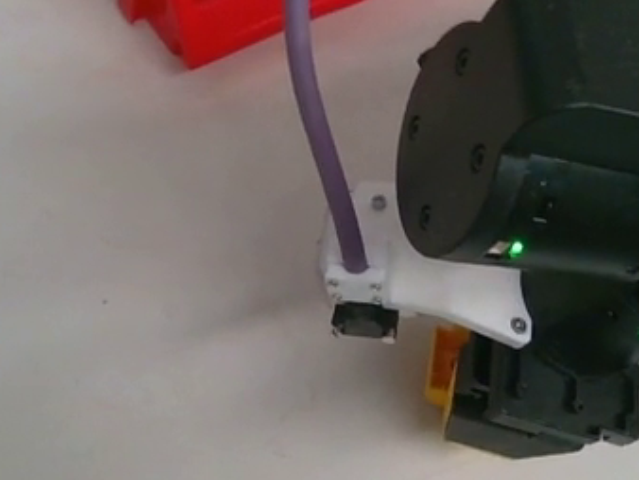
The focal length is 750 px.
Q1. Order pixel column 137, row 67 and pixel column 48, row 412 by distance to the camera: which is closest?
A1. pixel column 48, row 412

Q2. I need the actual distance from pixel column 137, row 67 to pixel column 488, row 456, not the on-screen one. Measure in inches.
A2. 10.3

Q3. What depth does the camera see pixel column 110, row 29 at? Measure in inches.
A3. 15.7

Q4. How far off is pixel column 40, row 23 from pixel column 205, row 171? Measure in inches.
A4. 4.5

